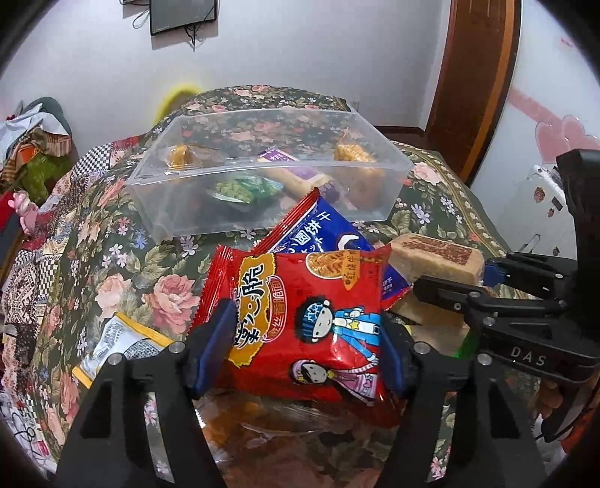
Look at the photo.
Tell me the distance from the viewpoint to the blue biscuit bag near <322, 233>. (Unit: cm) Answer in JSON.
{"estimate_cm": 16.3}
Compute the depth of the red noodle-snack packet near <311, 308> in camera coordinates. (Unit: cm) Answer in JSON.
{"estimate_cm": 9.5}
How much extra distance from the camera does the spot at <272, 137> have compared with the spot at <353, 167>, in cm? Answer in JSON.
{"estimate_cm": 11.1}
